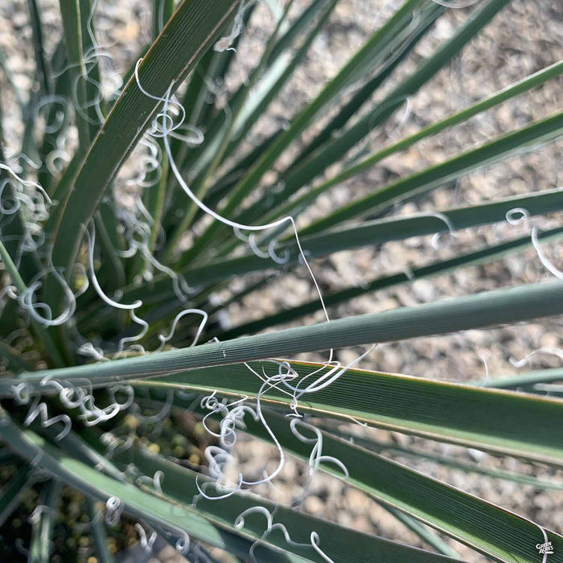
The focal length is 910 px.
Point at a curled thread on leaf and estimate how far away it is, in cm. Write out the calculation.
Pixel: (46, 420)
Edge pixels: (30, 408), (70, 430)
Size in the image = √((70 - 30)² + (430 - 408)²) = 46 px
Real size ≈ 2.1 cm
Depth = focal length · real size / size in the image = 910 · 2.1 / 46 = 41.5 cm
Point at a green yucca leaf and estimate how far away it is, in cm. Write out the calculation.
Pixel: (282, 516)
Edge pixels: (118, 458), (449, 560)
Size in the image = √((449 - 118)² + (560 - 458)²) = 346 px
Real size ≈ 12.9 cm
Depth = focal length · real size / size in the image = 910 · 12.9 / 346 = 33.9 cm
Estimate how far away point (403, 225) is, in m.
0.37
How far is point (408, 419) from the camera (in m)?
0.27
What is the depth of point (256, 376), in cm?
29.4
